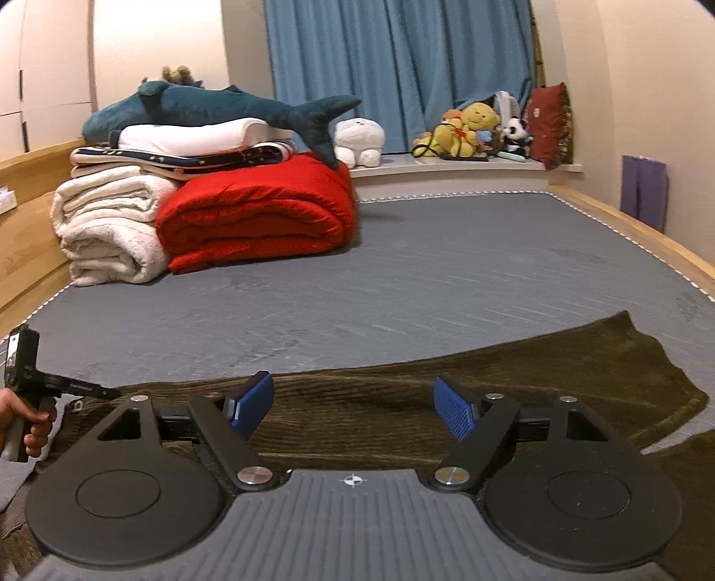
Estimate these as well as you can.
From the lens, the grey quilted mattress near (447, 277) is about 70.2cm away.
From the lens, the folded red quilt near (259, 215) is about 89.4cm away.
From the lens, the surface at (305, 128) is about 96.3cm away.
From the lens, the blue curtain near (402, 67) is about 165.6cm away.
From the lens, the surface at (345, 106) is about 89.6cm away.
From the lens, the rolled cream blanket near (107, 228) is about 92.6cm away.
